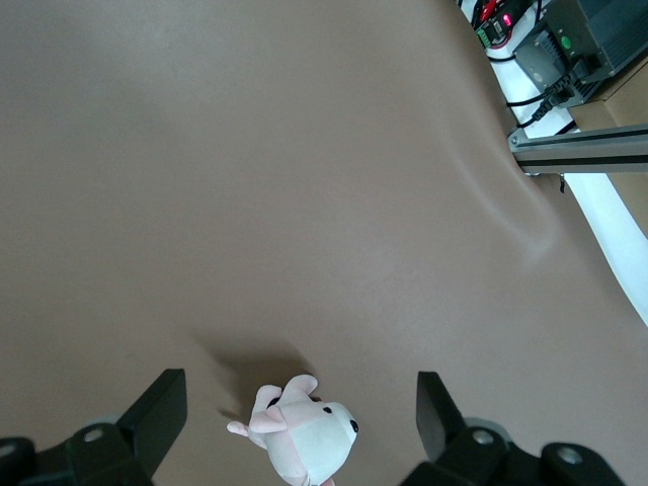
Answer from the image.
How much further along its pointing direction must the tool tip go to reach the level of the small pale plush at pixel (307,435)? I need it in cm. A rough figure will do. Answer in JSON. -> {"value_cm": 25}
